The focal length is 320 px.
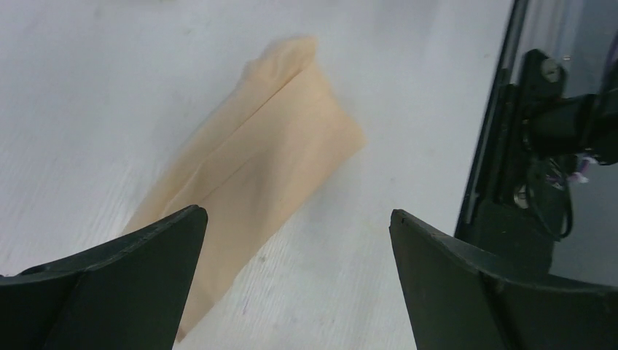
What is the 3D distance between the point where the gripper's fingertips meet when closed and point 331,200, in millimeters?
140

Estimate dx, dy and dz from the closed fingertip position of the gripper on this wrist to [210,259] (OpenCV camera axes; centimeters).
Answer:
(-7.1, 4.7, 9.8)

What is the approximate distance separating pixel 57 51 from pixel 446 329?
27.8cm

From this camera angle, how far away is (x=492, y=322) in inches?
2.60

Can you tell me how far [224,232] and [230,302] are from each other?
5.7cm

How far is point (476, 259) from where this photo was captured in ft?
0.28

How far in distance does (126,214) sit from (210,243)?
64 mm

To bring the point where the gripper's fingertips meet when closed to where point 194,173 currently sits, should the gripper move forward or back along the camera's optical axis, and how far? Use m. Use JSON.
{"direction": "forward", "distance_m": 0.095}

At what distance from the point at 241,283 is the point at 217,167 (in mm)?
96

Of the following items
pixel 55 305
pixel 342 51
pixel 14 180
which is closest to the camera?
pixel 55 305

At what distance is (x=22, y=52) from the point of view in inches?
8.18

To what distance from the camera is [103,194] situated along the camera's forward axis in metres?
0.22

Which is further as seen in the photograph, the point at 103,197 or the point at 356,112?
the point at 356,112

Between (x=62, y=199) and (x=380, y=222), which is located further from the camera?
(x=380, y=222)

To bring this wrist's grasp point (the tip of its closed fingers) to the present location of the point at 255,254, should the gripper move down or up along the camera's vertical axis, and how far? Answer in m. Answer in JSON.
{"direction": "down", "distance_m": 0.045}

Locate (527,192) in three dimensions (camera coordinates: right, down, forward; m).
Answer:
(0.263, 0.015, 0.371)

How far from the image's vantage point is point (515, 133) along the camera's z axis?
36.5 centimetres

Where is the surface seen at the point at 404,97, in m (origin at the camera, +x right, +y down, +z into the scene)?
(0.099, -0.083, 0.318)

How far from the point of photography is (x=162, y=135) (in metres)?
0.24

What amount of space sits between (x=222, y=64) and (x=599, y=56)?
523 millimetres

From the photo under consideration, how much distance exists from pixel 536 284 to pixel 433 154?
0.941ft

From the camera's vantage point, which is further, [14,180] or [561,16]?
[561,16]

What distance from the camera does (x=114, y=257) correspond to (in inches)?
3.32

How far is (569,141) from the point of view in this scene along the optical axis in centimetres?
32.6

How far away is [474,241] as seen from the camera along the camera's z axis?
1.149 ft

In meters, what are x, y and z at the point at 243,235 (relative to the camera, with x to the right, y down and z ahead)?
(-0.052, 0.046, 0.257)

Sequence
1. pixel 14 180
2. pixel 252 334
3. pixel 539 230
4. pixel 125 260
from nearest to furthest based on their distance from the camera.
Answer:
1. pixel 125 260
2. pixel 14 180
3. pixel 252 334
4. pixel 539 230
